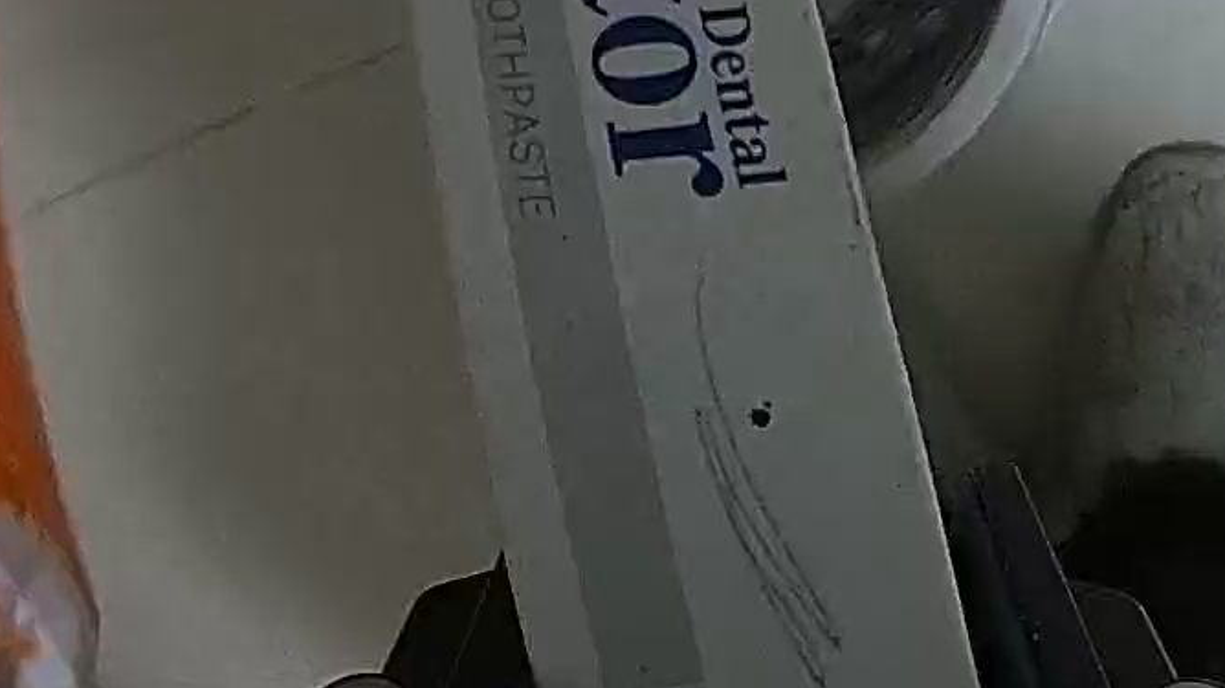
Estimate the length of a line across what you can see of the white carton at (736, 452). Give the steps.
True size: about 3.3 cm
Endpoints: (501, 509), (911, 411)
Size in pixels = sqrt((911 - 501)^2 + (509 - 411)^2) = 422 px
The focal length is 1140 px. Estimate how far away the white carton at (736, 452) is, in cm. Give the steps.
Depth = focal length * true size / size in pixels = 1140 * 3.3 / 422 = 8.9 cm
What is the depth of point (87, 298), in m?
0.845
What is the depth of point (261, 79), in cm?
71.1
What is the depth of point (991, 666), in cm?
8.9
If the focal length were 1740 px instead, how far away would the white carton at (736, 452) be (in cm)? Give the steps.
Depth = focal length * true size / size in pixels = 1740 * 3.3 / 422 = 13.6 cm
